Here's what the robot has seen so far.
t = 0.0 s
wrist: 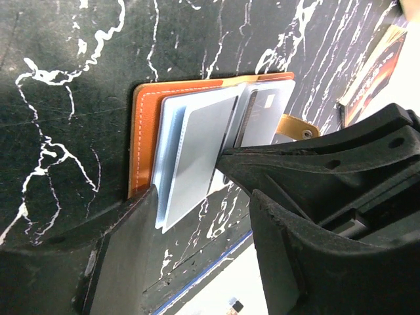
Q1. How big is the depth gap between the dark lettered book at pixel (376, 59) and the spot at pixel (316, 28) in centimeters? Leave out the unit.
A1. 19.7

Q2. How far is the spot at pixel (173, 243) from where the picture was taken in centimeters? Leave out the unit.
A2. 22.9

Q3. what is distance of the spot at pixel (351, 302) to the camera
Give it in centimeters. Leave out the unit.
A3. 4.9

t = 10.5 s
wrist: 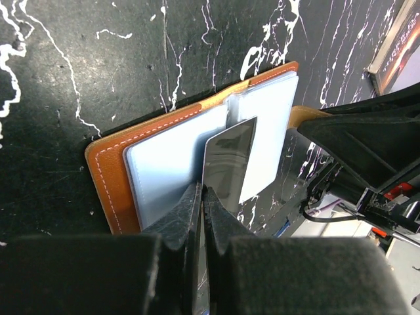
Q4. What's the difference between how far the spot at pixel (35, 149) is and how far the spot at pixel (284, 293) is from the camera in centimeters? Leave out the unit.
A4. 5.4

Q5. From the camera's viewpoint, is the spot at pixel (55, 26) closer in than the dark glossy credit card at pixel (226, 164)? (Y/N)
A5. Y

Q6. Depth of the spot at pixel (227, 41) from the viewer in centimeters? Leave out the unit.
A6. 12.8

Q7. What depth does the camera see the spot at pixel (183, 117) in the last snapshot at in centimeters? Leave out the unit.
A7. 12.1

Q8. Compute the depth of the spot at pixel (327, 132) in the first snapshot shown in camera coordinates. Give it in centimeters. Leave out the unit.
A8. 47.3

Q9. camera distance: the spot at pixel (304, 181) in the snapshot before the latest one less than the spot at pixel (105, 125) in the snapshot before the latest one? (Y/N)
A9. N

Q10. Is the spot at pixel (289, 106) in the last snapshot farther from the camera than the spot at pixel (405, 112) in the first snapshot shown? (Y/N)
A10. Y

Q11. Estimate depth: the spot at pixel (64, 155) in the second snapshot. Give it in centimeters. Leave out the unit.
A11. 9.2

